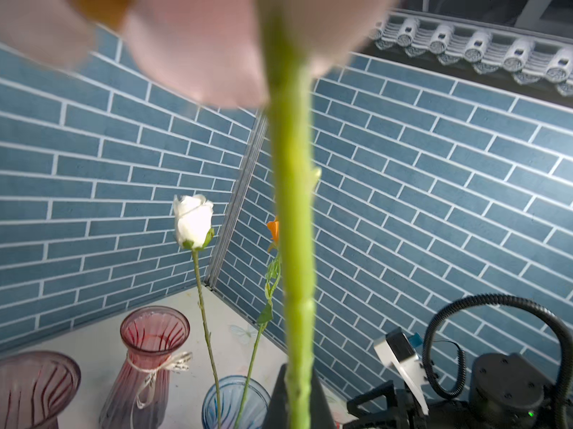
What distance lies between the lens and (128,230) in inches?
23.83

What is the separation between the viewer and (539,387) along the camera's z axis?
0.21 m

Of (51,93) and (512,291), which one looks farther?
(512,291)

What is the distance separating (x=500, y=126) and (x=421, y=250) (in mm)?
313

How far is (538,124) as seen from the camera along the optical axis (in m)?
0.51

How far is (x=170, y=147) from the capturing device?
0.61 meters

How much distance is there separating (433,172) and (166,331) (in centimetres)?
67.3

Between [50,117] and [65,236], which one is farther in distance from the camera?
[65,236]

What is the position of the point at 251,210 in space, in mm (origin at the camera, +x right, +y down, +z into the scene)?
(-126, -7, 877)

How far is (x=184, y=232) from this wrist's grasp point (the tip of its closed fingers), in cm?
21.9

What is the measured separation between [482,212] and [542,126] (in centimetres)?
19.5

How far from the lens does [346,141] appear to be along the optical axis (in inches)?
27.74

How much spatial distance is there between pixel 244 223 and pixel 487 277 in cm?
73.7

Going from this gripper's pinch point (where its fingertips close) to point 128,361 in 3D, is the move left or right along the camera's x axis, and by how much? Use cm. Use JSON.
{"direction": "left", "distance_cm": 25.1}

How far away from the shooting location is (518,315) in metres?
0.53

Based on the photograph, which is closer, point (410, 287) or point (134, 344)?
point (134, 344)

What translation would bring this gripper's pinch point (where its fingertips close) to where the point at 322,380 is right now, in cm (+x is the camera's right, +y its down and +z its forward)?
(11.6, 45.3, 66.0)

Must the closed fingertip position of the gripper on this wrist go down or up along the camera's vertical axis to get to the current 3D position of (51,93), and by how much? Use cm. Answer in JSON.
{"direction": "up", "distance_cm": 23.4}

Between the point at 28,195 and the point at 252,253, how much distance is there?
57.3 cm

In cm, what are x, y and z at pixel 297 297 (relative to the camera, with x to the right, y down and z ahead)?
(0.3, 2.3, 6.9)

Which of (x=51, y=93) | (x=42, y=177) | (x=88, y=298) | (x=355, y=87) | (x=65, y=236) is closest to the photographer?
(x=51, y=93)

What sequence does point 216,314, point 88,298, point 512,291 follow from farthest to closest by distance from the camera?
point 216,314, point 88,298, point 512,291

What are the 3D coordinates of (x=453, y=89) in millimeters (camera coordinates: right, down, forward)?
(399, -274, 580)

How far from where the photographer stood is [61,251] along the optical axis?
0.50m

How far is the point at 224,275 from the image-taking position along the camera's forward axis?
944mm

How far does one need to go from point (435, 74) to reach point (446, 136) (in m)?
0.14

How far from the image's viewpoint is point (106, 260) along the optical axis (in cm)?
58.6
